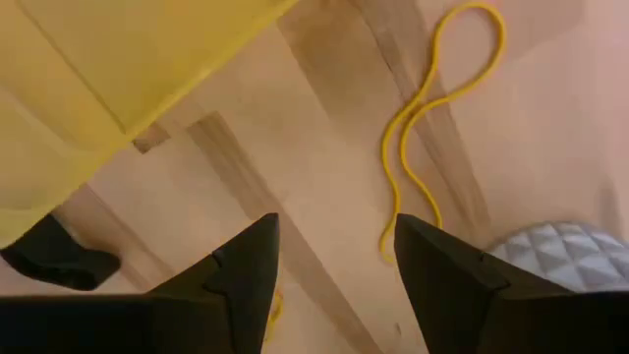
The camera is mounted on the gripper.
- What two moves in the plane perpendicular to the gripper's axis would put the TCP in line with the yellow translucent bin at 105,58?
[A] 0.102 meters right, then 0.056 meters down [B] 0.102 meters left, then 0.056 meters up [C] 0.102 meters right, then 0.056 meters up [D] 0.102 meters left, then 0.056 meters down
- B
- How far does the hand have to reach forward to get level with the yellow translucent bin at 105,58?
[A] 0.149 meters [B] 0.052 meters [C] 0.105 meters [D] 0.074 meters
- B
